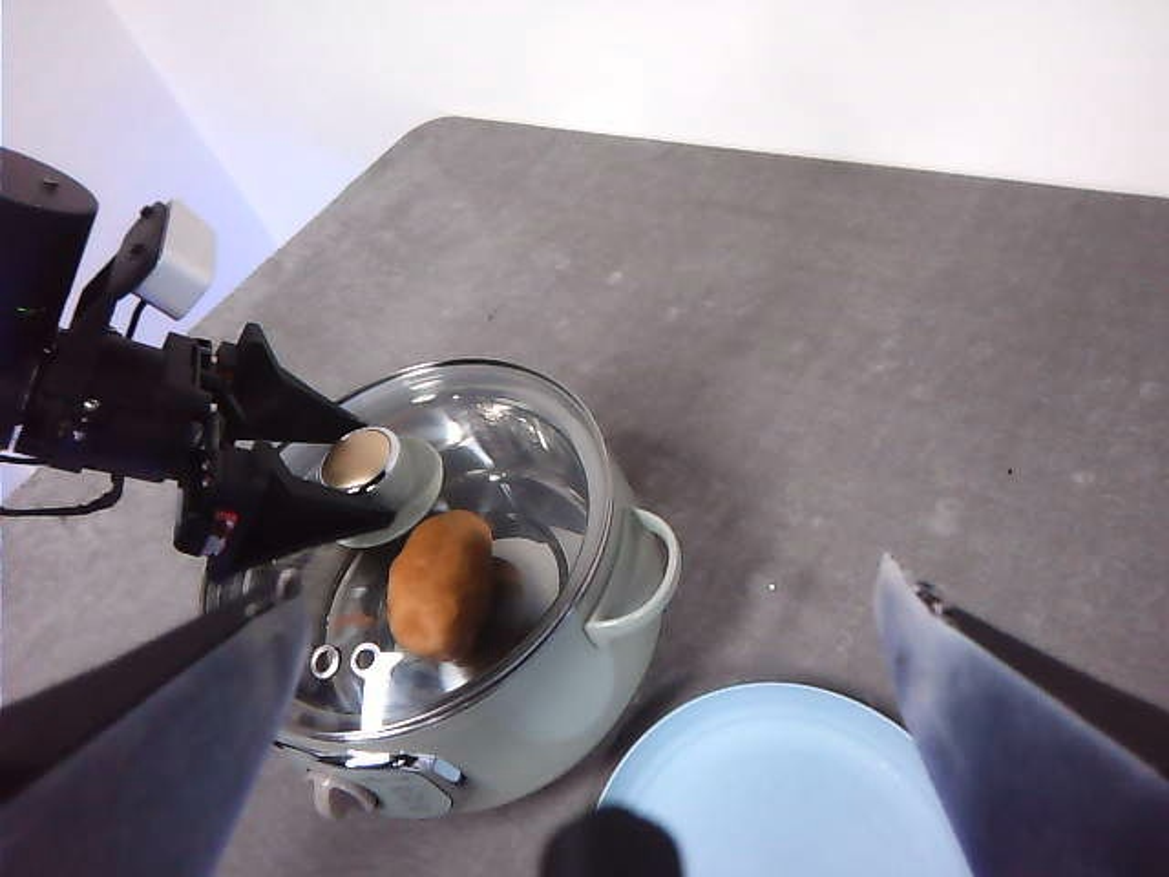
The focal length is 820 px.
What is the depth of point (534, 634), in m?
0.397
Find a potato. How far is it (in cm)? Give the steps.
Pixel: (441, 581)
Opposite edges: (423, 656), (459, 511)
Size in pixels = √((459 − 423)² + (656 − 511)²) = 149 px
Physical size ≈ 8.9 cm
Depth = focal length × physical size ÷ size in pixels = 820 × 8.9 ÷ 149 = 49.0 cm
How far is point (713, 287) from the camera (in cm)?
71.4
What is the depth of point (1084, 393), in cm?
54.8
